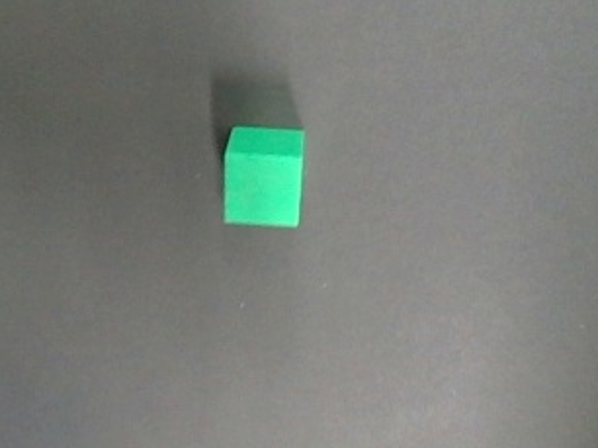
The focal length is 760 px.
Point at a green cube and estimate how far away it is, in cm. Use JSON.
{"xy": [262, 169], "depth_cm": 34.4}
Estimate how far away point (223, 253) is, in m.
0.407
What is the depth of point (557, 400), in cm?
44.3
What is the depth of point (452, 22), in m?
0.335
